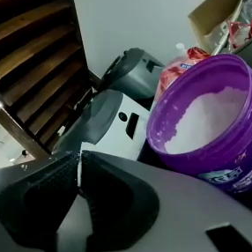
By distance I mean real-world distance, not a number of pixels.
How much is the distance from point [123, 24] to point [85, 12]? 47.0 centimetres
Check if point [85, 12] is closer to camera than point [149, 2]. no
What is the distance between the camera and point [27, 45]? 83.5 centimetres
